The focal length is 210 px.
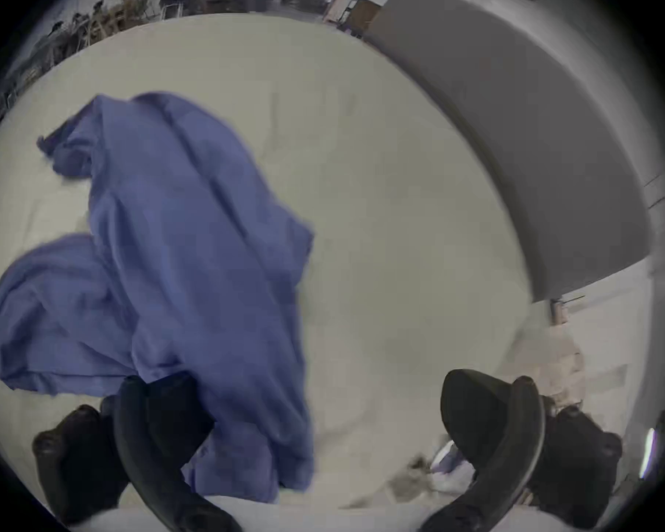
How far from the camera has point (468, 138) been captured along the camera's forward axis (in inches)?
20.36

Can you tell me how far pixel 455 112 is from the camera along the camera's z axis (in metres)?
0.517

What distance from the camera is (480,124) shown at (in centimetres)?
46.2

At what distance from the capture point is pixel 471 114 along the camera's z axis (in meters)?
0.473

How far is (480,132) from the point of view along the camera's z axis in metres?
0.474

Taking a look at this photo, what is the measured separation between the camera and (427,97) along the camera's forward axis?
0.535 m
